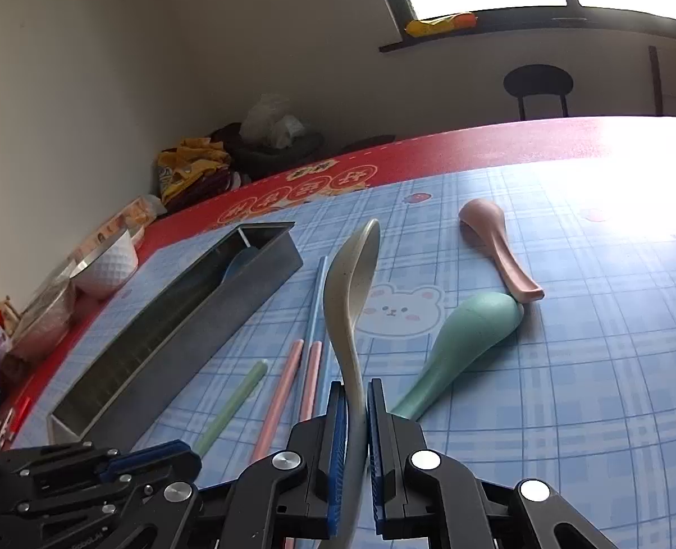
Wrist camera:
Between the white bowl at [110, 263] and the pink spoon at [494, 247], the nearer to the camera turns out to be the pink spoon.
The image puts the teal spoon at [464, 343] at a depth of 0.162 meters.
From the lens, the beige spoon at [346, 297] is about 0.125 meters away.
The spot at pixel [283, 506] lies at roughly 0.063 meters from the camera.
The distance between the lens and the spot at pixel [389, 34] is 1.017 meters.
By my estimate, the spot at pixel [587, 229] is 0.216 meters from the camera.
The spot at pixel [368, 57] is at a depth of 1.089 meters.
